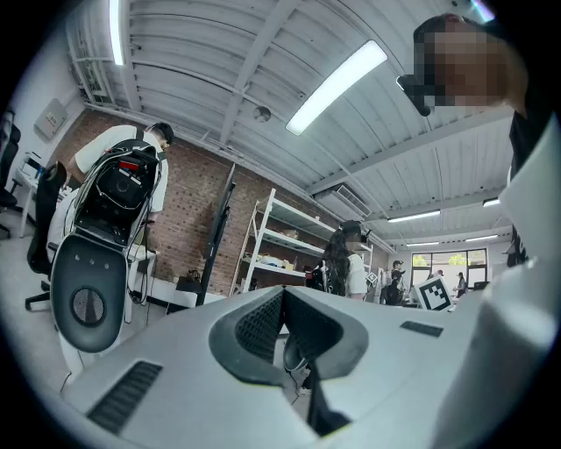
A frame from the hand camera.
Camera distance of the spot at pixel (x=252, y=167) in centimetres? 223
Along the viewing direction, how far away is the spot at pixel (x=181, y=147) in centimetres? 169
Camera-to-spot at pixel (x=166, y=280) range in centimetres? 140
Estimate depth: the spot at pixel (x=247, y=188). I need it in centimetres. 220
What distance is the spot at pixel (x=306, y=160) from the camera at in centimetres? 221
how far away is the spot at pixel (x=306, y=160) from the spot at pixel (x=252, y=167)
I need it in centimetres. 96
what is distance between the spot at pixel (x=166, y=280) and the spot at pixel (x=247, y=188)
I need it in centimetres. 188
